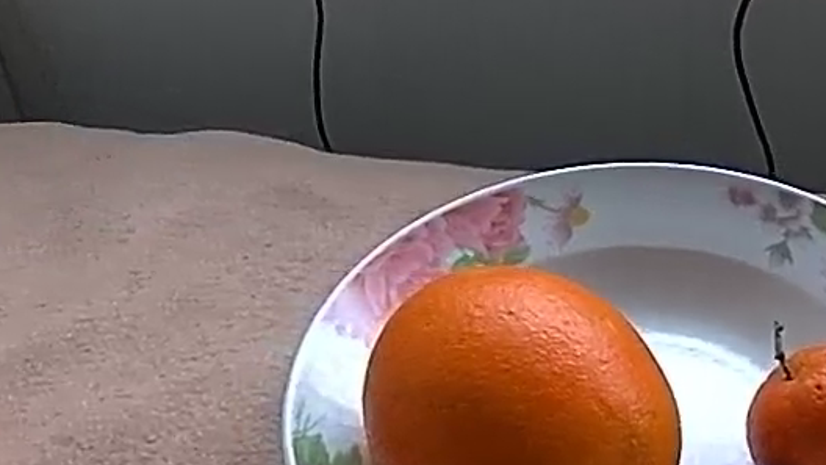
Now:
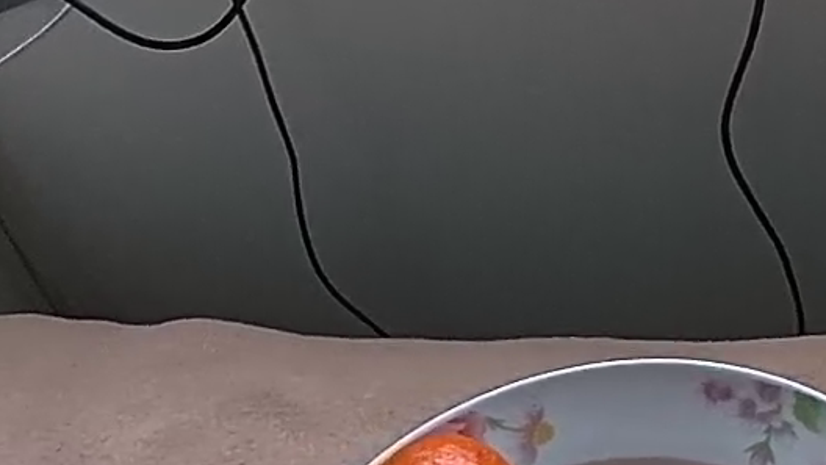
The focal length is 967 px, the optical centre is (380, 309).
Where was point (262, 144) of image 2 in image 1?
[290, 1]
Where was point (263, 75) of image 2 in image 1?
out of view
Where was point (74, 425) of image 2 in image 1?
[94, 206]
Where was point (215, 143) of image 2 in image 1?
out of view
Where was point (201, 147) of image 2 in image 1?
out of view
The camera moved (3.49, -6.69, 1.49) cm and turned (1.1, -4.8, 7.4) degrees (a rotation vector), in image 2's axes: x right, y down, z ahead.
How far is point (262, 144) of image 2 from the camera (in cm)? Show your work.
Same point in image 1: (290, 1)
Lens distortion: too large to triangulate
Depth ≈ 50.2 cm
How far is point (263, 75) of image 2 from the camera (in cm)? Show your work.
Same point in image 1: out of view, so can't triangulate
Depth ≈ 46.3 cm
